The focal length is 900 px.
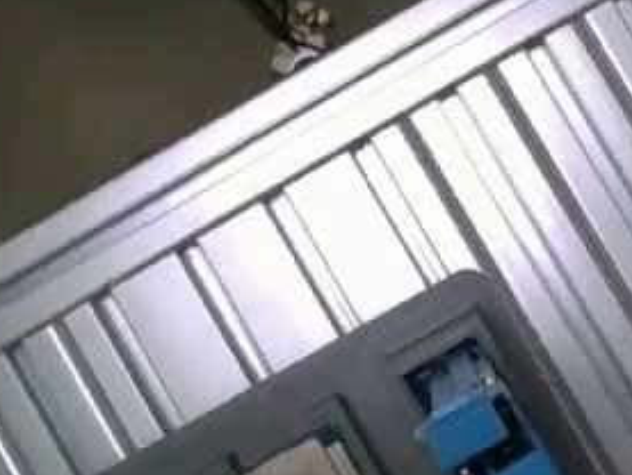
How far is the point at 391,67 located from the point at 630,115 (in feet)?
0.316

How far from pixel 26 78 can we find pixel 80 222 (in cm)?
96.1

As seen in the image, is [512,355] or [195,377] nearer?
[512,355]

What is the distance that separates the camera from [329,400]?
0.337 metres

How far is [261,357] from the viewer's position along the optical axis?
1.171 ft

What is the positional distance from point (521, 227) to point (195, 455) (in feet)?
0.498

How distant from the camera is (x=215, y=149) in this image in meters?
0.361

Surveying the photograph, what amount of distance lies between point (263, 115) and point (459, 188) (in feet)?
0.270

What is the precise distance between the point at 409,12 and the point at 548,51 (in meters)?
0.057

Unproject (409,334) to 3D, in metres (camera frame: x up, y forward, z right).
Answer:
(-0.037, 0.341, 0.036)

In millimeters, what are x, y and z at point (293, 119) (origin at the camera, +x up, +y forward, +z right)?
(47, 359, -8)

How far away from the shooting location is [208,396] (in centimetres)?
35.9

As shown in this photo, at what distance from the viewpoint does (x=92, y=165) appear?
48.75 inches

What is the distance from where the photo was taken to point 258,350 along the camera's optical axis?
0.357 m

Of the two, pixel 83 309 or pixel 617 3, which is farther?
pixel 83 309

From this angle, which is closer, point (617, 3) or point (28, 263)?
point (617, 3)

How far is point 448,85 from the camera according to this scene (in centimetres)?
34.8

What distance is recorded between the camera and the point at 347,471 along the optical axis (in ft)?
1.087

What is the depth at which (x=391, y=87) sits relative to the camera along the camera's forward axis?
0.352m

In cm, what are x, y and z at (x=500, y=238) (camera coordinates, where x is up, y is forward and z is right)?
(0.0, 34.4, 7.2)

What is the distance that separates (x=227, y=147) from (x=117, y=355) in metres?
0.092
